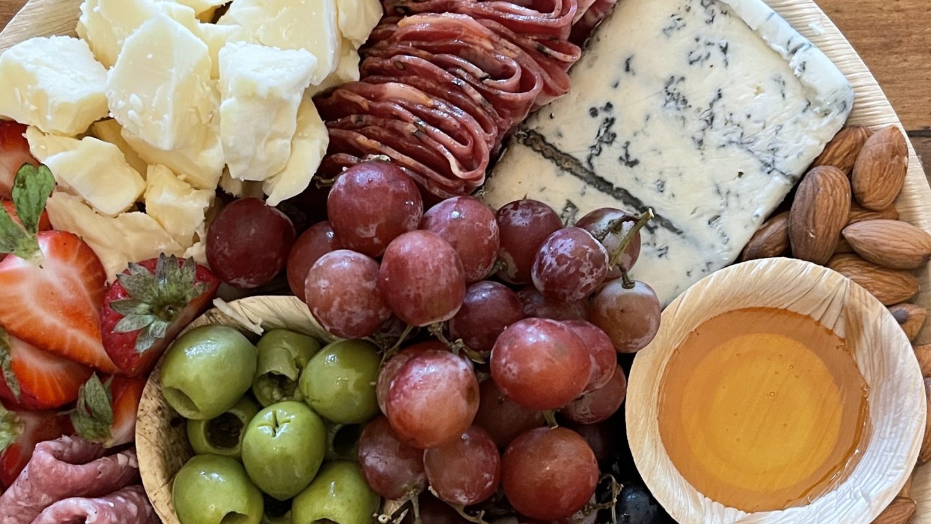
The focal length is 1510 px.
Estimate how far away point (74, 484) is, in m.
0.348
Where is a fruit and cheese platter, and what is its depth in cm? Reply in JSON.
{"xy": [414, 378], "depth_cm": 32.7}
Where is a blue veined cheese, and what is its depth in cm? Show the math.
Position in the image: (682, 119)
Endpoints: (567, 220), (783, 20)
Size in pixels = √((783 - 567)² + (220 - 20)²) = 294 px
Real size ≈ 7.2 cm
Distance = focal length × real size / size in pixels = 1510 × 7.2 / 294 = 37.0 cm
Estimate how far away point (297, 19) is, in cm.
34.4
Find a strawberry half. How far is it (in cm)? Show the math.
Position in the image: (152, 308)
Endpoints: (109, 355), (194, 263)
Size in pixels = √((194 - 109)² + (355 - 263)²) = 125 px
Real size ≈ 2.9 cm
Distance = focal length × real size / size in pixels = 1510 × 2.9 / 125 = 35.0 cm
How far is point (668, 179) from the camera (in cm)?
36.8
